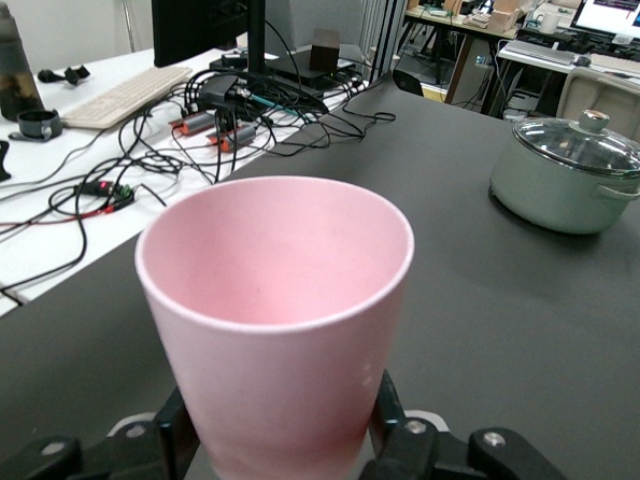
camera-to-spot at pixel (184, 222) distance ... 4.9 inches
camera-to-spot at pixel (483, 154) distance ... 40.3 inches
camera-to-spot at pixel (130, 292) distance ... 21.1 inches
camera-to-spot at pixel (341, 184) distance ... 5.2 inches
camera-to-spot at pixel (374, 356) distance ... 3.9 inches
